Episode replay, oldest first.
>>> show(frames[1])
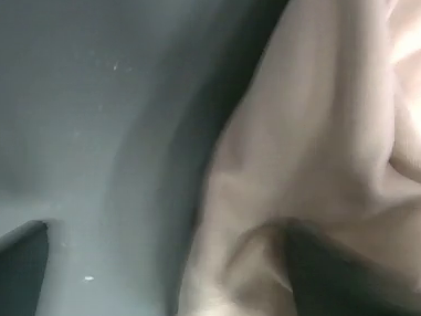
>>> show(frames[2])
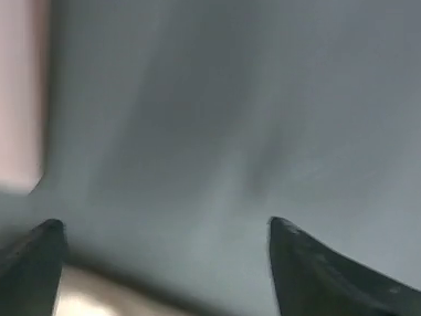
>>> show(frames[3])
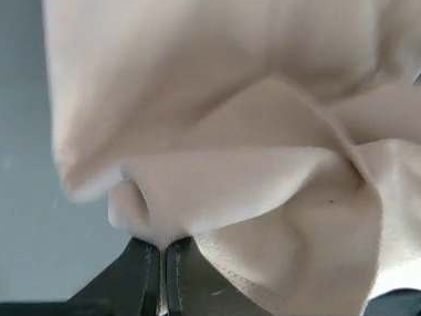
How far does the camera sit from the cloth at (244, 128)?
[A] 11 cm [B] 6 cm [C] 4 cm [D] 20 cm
[D] 20 cm
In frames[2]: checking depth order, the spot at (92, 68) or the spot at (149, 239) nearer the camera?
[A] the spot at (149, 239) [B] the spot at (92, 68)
[B] the spot at (92, 68)
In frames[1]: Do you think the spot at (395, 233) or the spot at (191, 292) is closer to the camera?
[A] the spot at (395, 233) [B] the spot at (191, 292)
[A] the spot at (395, 233)
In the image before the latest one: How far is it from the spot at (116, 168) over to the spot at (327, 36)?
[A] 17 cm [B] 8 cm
[B] 8 cm
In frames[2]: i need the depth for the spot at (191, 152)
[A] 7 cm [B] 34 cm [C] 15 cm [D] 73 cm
[C] 15 cm
